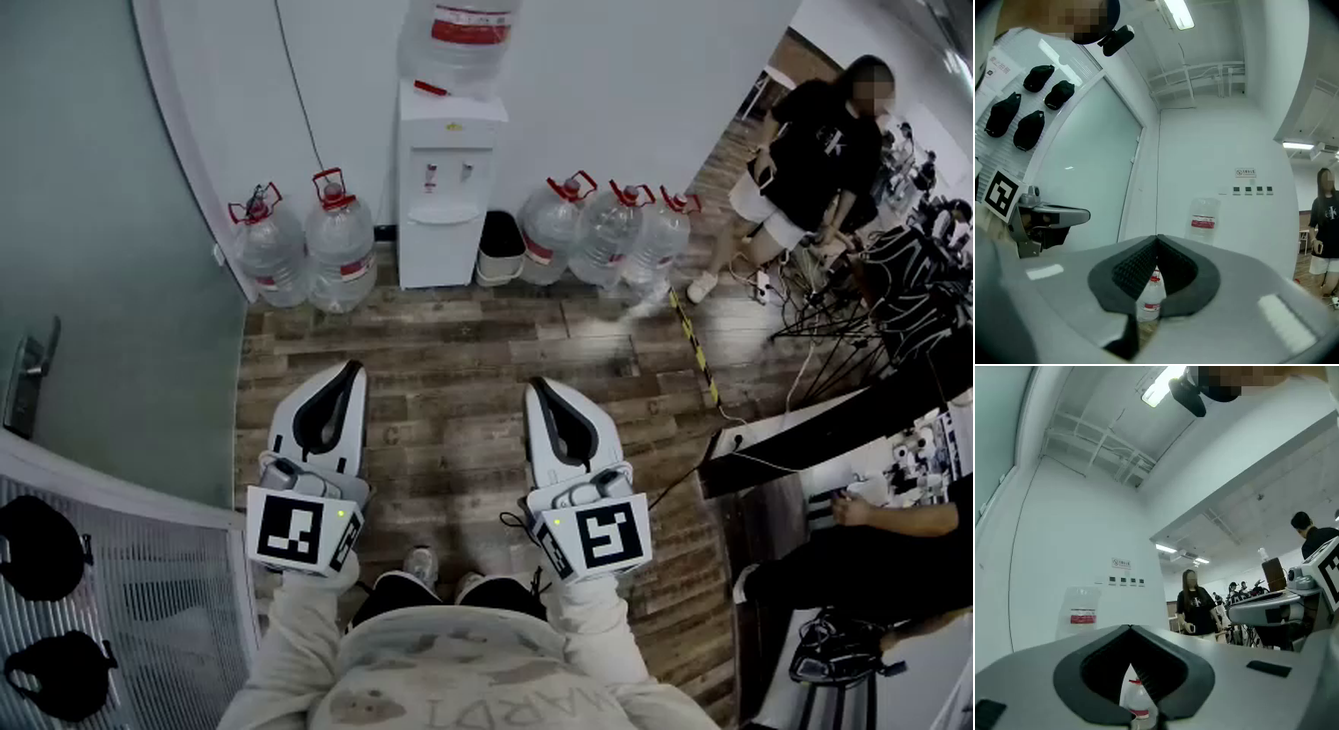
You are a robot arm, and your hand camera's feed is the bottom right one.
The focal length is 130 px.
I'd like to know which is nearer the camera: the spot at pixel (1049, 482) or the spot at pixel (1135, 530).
spot at pixel (1049, 482)
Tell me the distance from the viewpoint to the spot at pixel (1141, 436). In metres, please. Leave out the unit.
1.98
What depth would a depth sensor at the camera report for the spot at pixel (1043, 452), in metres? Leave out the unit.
1.27
